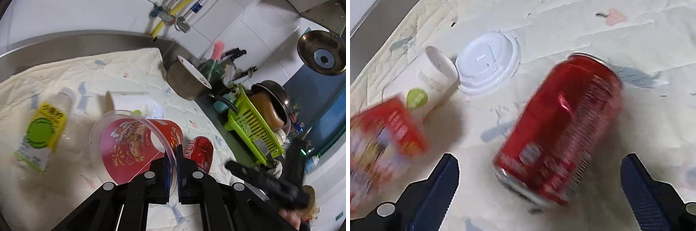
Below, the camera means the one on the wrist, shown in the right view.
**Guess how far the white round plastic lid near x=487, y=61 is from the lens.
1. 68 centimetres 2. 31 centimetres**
2. 31 centimetres

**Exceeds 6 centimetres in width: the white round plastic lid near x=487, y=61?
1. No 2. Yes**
2. Yes

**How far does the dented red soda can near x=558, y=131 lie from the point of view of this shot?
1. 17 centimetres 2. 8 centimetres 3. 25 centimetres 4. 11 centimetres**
1. 17 centimetres

